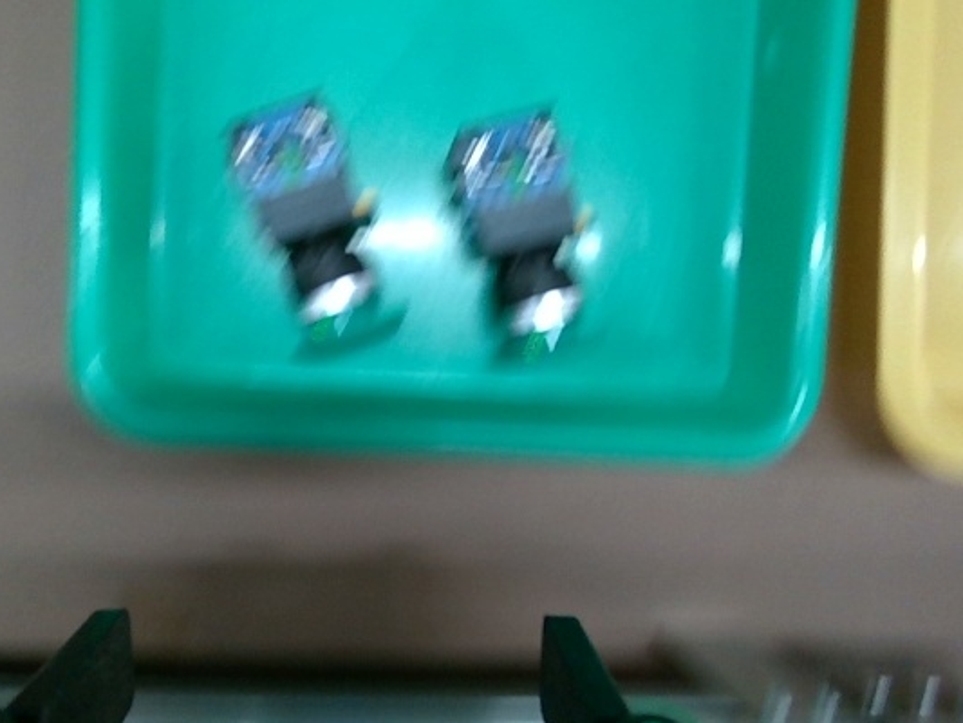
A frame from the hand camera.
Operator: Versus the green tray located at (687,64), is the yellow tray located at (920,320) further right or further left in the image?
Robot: right
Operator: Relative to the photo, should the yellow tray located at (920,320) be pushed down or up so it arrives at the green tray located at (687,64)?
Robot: up
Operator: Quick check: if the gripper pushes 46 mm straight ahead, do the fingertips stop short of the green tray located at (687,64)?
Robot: yes
